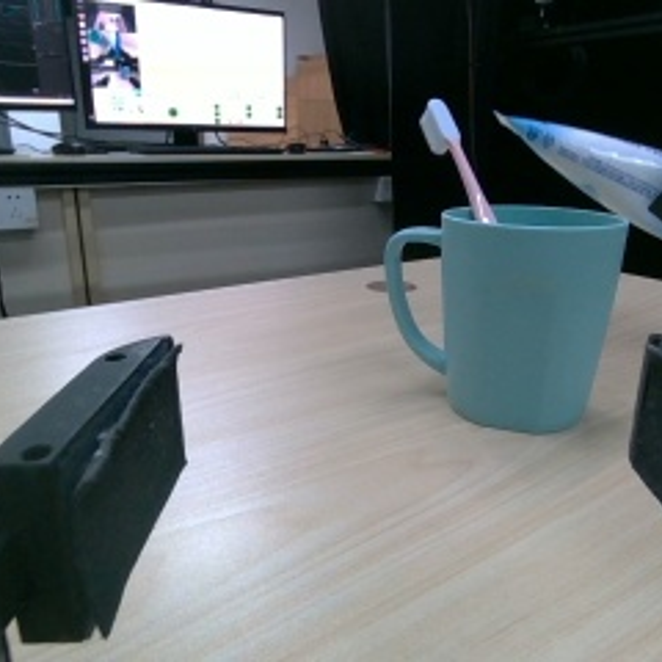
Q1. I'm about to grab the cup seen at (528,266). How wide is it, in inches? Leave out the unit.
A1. 4.3

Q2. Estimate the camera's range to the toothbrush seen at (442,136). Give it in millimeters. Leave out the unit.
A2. 332

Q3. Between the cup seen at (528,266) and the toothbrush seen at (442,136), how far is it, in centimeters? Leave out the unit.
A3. 11.2

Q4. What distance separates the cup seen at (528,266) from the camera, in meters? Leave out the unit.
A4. 0.258

